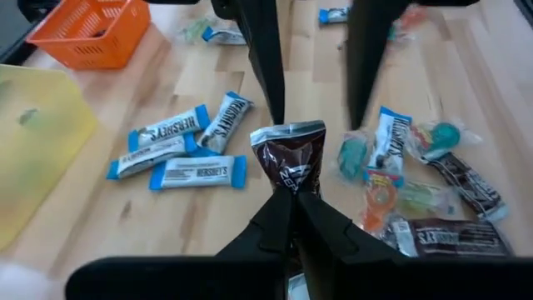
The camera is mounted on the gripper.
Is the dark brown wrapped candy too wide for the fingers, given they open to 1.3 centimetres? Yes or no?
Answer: yes
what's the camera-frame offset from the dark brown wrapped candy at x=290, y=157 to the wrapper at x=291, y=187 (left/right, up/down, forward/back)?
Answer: right 0.0 centimetres / down 1.2 centimetres / back 0.2 centimetres
